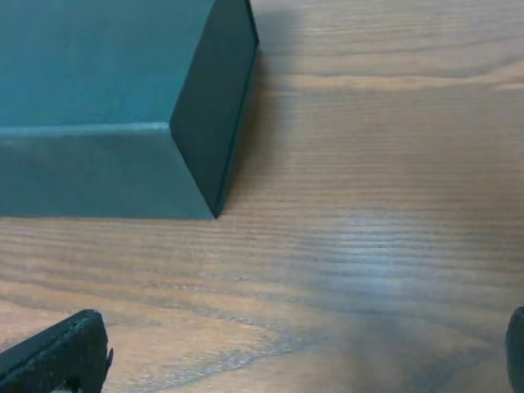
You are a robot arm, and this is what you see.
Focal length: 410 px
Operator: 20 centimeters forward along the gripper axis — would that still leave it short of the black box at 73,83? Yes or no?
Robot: no
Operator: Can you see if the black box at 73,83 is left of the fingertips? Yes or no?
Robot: yes
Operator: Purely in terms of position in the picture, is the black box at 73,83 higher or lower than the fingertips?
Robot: higher
